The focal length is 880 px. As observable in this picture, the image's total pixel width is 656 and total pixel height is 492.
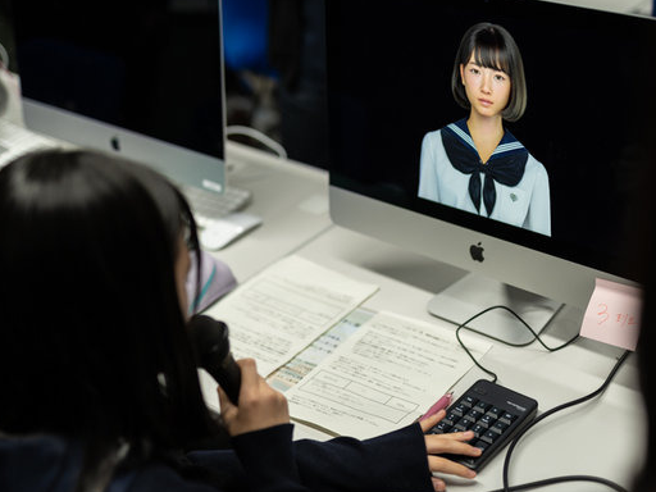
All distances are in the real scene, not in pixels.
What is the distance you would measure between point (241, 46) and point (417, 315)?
1761 mm

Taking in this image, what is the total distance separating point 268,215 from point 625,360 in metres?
0.78

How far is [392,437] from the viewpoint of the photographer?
1160 mm

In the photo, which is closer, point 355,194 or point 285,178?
point 355,194

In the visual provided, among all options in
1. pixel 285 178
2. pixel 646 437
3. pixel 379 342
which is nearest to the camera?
pixel 646 437

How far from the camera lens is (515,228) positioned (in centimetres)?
134

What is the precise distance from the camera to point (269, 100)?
132 inches

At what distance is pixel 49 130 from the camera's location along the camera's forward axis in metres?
1.99

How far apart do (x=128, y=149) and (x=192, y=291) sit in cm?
47

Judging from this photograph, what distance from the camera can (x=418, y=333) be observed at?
141cm

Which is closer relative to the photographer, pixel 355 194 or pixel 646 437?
pixel 646 437

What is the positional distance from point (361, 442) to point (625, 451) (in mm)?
355

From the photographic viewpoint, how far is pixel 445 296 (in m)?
1.51

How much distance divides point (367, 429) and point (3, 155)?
126cm

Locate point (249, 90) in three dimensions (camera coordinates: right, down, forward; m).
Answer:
(-0.30, -0.59, 3.35)

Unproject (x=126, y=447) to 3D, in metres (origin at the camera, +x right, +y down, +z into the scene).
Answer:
(-0.20, 0.20, 0.89)

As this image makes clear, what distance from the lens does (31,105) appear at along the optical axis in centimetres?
200

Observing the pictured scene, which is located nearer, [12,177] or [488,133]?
[12,177]

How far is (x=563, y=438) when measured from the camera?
119 centimetres

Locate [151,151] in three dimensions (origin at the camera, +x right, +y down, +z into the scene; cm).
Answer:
(-35, -19, 177)

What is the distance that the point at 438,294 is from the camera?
1.52 metres

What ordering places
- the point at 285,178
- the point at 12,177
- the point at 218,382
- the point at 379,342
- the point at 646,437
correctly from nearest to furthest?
1. the point at 646,437
2. the point at 12,177
3. the point at 218,382
4. the point at 379,342
5. the point at 285,178

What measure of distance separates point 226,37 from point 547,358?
1.88 meters
